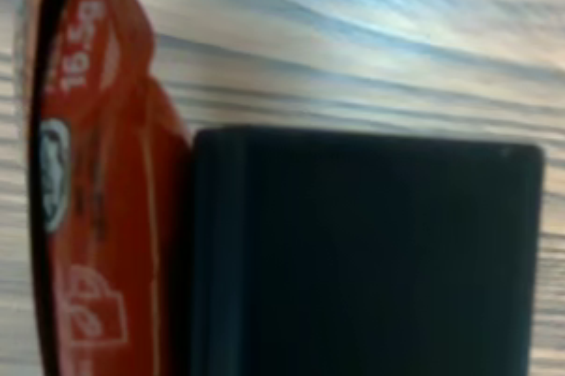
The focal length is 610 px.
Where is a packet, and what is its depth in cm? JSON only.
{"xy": [109, 146], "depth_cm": 5.4}
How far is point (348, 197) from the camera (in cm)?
5.4
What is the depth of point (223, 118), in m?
0.149
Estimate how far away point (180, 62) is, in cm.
14.5
